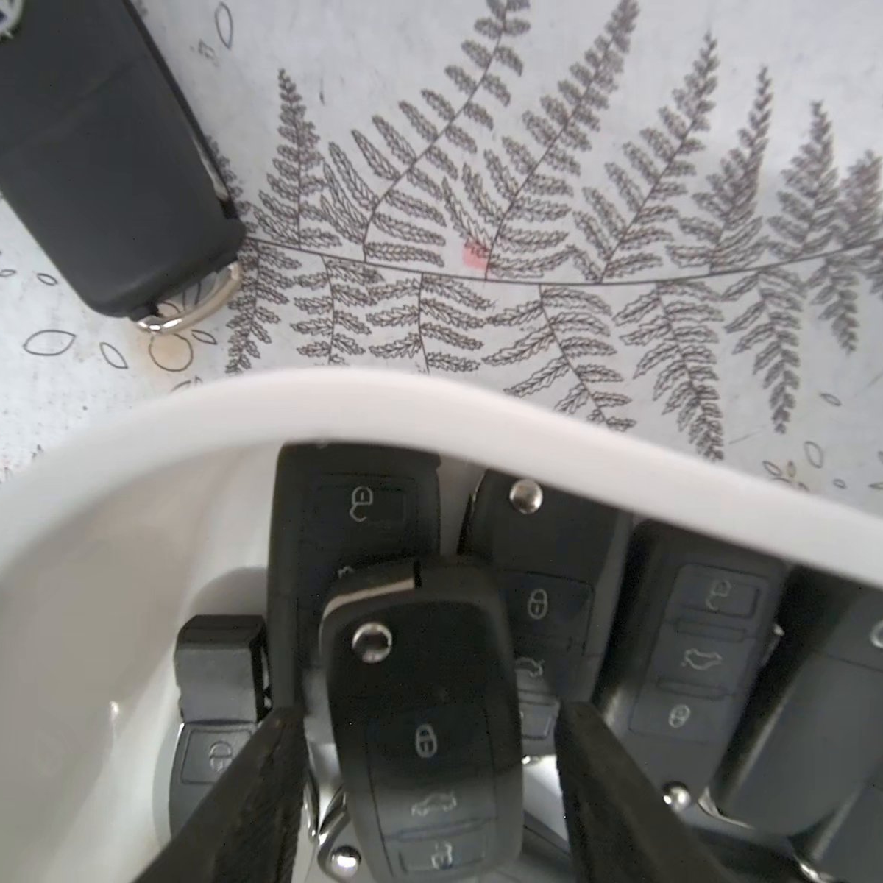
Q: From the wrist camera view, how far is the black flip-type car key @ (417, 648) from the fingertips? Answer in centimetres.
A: 2.0 centimetres
